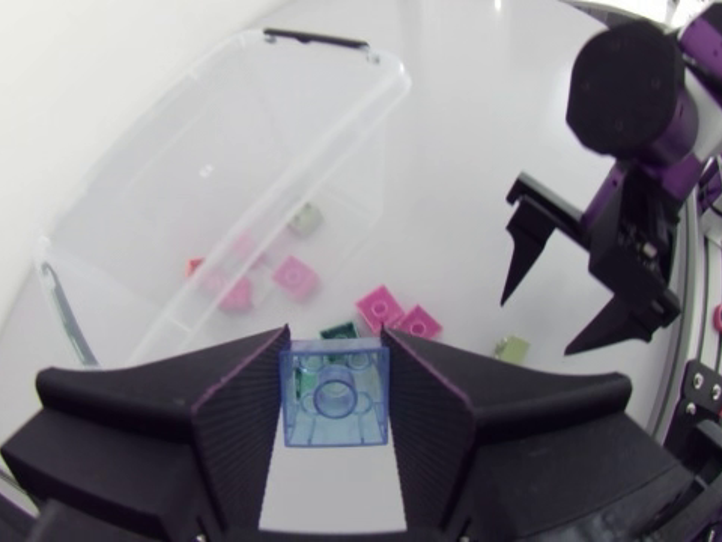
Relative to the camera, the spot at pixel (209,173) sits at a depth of 308 millimetres.
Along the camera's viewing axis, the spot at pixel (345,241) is 344 millimetres out.
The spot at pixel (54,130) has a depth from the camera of 359 millimetres.
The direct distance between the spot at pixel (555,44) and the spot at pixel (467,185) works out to 413 millimetres.
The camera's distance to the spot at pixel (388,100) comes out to 187 millimetres.
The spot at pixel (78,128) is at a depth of 402 millimetres.
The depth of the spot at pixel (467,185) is 351 millimetres.
